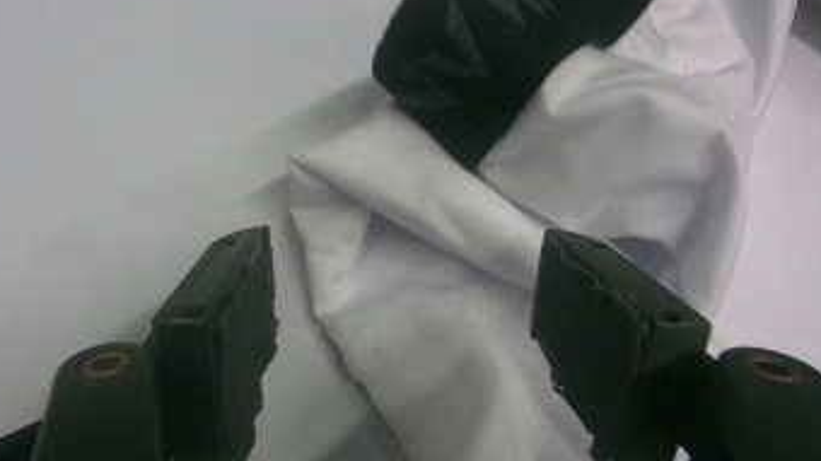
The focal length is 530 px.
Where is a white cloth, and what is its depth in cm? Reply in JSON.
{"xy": [614, 165], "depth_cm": 10.3}
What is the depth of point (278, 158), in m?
0.147
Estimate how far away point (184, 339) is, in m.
0.068
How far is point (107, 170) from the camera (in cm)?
13.7
